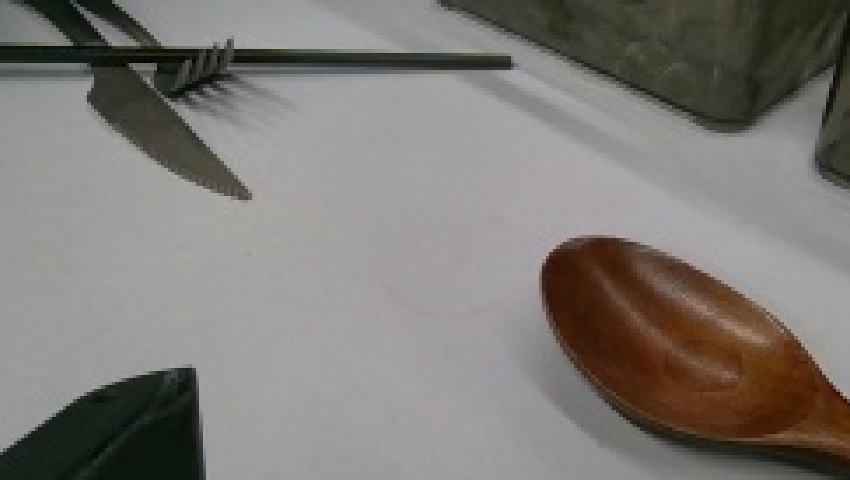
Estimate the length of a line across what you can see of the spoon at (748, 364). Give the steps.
Actual span ≈ 2.9 cm
Edges: (711, 439), (772, 316)
Apparent span = √((772 − 711)² + (439 − 316)²) = 137 px
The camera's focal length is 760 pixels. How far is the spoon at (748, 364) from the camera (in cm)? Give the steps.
Depth = focal length × actual span ÷ apparent span = 760 × 2.9 ÷ 137 = 16.1 cm
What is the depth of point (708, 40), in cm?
21.5
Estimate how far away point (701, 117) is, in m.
0.233
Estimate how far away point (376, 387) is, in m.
0.177
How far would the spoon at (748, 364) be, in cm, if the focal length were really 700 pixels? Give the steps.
Depth = focal length × actual span ÷ apparent span = 700 × 2.9 ÷ 137 = 14.8 cm
